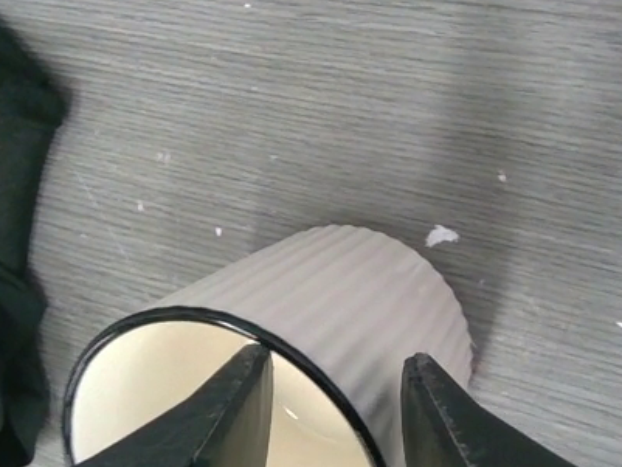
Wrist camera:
**Question:** From where the camera sits, does the surface at (517, 447) lie nearer than the surface at (517, 28)? (yes/no)
**Answer:** yes

**Question:** Is the distance from the camera to the surface at (337, 126) greater than the distance to the mug at (365, 294)? (yes/no)
**Answer:** yes

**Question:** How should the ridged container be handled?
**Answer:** Grip it gently by its wall and keep it steady so it doesn't slip or tip.

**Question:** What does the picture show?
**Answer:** A gripper's dark fingers are at a pale, ridged cup-like container with a black rim, on a worn grey wood-grain surface with a dark item at the left edge.

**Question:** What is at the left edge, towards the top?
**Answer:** Something dark, possibly cloth

**Question:** I'd like the distance from the camera to the surface at (599, 401). Use millimetres.
**Answer:** 205 millimetres

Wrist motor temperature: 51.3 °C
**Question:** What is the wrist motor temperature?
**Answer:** The wrist motor temperature is 51.3 °C.

